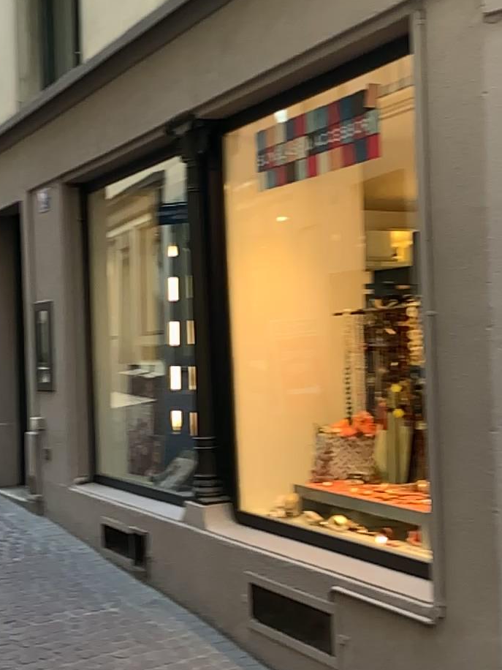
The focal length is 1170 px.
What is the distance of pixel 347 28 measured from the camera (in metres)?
4.56

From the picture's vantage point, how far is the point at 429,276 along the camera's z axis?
13.4 feet

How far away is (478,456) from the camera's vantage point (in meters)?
3.89

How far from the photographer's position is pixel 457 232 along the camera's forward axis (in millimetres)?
3919

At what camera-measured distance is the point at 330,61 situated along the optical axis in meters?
4.90

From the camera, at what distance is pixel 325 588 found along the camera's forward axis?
15.9ft

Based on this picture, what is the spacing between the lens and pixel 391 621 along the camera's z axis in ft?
14.5
